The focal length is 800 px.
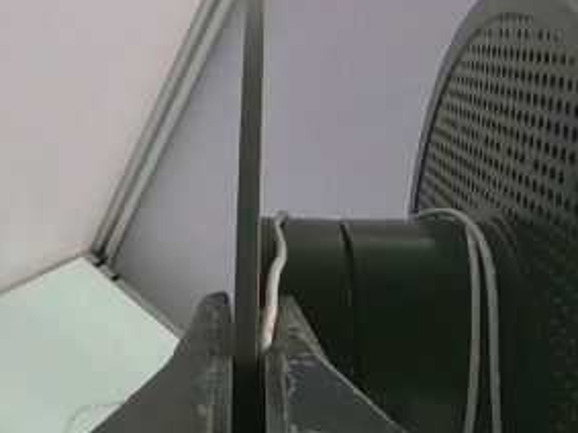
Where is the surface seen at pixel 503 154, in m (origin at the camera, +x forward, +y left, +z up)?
(0.194, -0.052, 0.015)

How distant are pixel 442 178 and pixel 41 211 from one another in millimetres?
716

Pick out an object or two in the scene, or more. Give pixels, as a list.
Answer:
- cables (491, 342)

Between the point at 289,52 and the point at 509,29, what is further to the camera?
the point at 289,52

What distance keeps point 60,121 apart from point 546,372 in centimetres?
70.4

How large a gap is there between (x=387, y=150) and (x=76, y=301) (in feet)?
1.323

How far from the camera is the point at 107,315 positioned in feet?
3.105

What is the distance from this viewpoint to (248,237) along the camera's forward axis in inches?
5.03

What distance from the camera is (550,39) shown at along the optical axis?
0.176m

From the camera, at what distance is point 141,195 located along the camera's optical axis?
1020 millimetres

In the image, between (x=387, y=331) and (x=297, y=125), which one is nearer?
(x=387, y=331)

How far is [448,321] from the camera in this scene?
0.186 metres

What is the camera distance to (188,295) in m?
1.046

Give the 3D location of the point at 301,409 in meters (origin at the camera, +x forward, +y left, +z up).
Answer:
(0.091, -0.001, -0.022)

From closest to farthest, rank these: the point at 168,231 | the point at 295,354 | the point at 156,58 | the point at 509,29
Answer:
the point at 295,354
the point at 509,29
the point at 156,58
the point at 168,231

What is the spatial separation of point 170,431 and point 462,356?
0.112 m

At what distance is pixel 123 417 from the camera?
8.8 centimetres

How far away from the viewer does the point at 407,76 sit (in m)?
0.845
